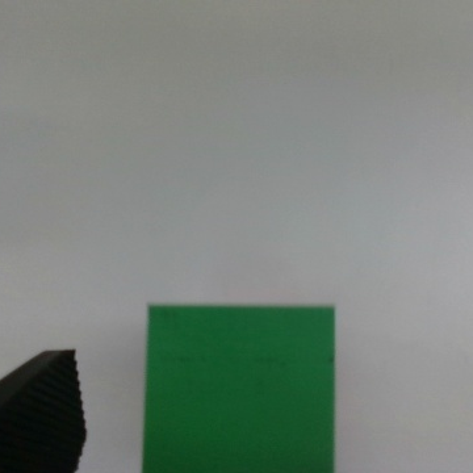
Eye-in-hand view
Measure the gap from the fingertips to the green cube. [centimeters]
Approximately 3.6 cm.
